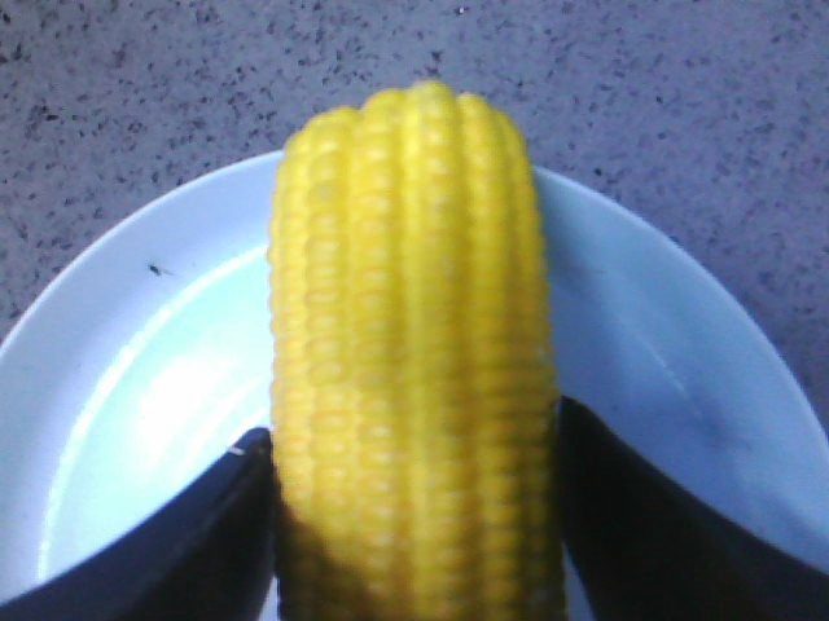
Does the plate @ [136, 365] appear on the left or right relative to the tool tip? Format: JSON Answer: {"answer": "left"}
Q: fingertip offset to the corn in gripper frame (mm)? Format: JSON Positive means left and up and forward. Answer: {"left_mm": 2, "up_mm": 22, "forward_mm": -11}
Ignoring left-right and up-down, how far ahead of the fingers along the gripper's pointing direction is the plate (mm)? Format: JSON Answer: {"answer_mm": 34}
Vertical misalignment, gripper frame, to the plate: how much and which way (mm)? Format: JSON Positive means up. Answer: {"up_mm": 4}
